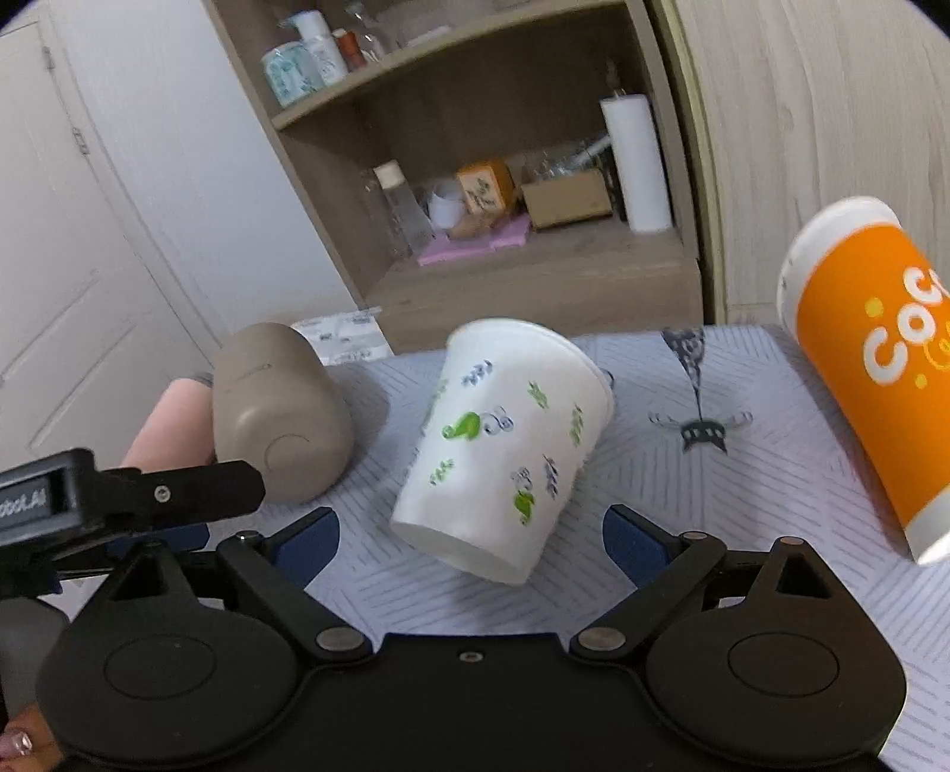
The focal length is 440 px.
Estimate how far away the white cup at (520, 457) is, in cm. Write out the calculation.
Actual size: about 5.7 cm
Opposite edges: (429, 412), (572, 484)
Size in the image = sqrt((572 - 429)^2 + (484 - 412)^2) = 160 px
Depth = focal length * actual size / size in the image = 440 * 5.7 / 160 = 15.7 cm
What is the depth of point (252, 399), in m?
0.190
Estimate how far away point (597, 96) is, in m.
0.556
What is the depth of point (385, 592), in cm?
17.5
